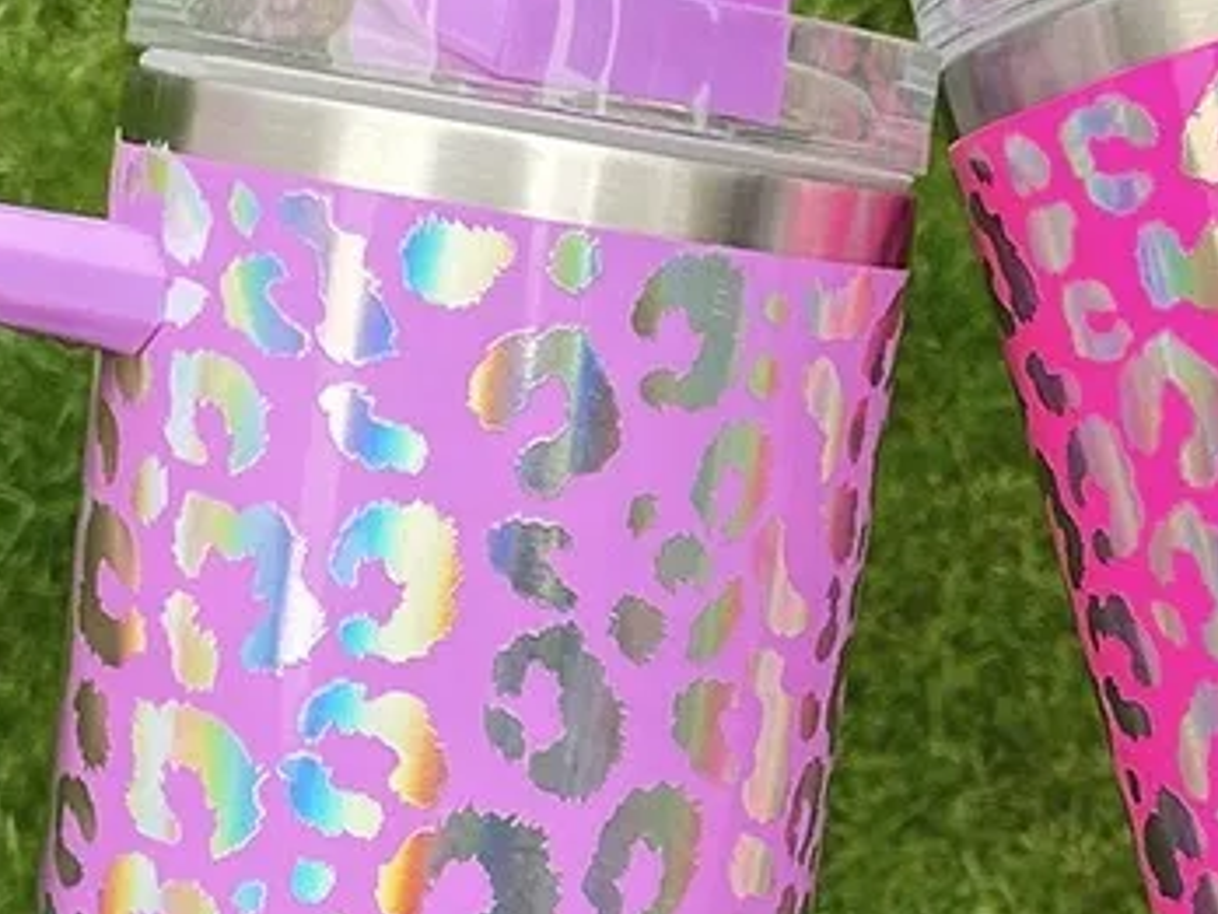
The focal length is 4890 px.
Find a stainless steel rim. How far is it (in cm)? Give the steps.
Position in the image: (502, 166)
Edges: (124, 103), (908, 236)
Size in pixels = √((908 - 124)² + (236 - 103)²) = 795 px
Actual size ≈ 9.5 cm
Distance = focal length × actual size / size in pixels = 4890 × 9.5 / 795 = 58.4 cm
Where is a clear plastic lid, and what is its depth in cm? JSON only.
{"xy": [547, 26], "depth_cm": 58.3}
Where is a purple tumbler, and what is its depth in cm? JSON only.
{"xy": [358, 898], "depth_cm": 59.6}
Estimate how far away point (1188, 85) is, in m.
0.582
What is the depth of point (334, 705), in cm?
59.1
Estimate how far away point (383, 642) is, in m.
0.588
